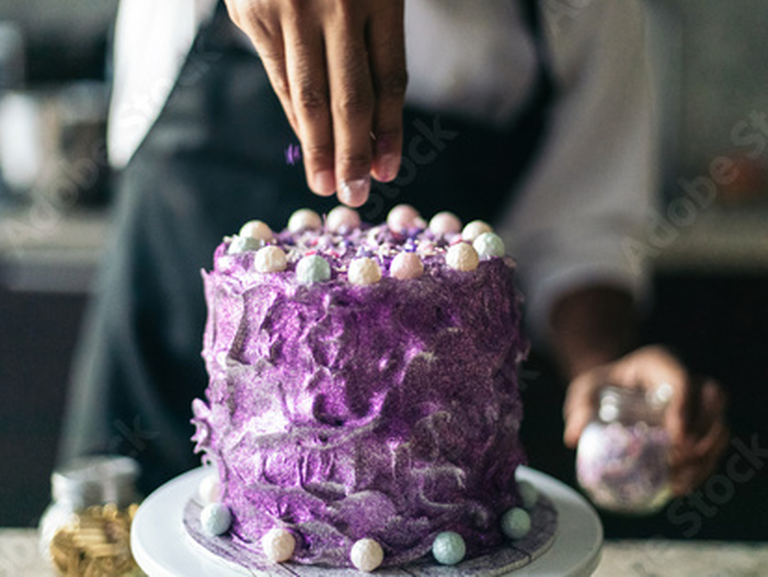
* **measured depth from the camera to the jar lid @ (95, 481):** 747 millimeters
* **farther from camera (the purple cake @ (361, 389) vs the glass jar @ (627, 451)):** the glass jar
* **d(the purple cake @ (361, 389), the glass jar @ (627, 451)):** 239 millimeters
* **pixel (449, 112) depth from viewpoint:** 987 millimeters
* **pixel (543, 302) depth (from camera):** 1033 millimeters
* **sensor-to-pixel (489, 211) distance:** 1046 millimeters
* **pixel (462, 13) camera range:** 963 millimeters
